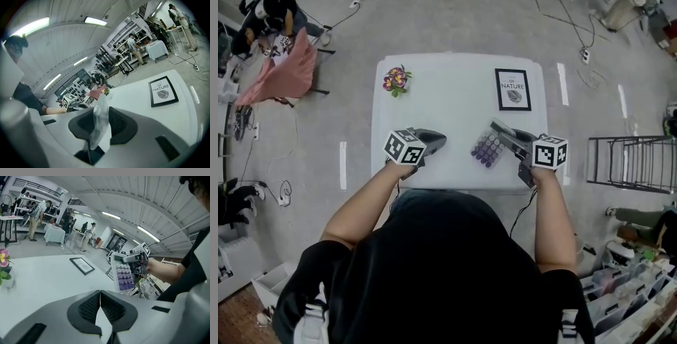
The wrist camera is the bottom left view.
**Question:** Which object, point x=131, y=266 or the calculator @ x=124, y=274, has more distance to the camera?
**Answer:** Point x=131, y=266

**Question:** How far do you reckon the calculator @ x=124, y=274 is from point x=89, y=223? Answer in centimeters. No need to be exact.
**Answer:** 577 cm

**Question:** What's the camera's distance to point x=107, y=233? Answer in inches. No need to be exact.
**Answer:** 195 in

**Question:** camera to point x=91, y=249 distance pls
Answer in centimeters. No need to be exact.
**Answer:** 401 cm

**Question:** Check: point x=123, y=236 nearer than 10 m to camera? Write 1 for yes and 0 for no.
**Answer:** 1

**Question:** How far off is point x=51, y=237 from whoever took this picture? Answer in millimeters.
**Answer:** 1411 mm

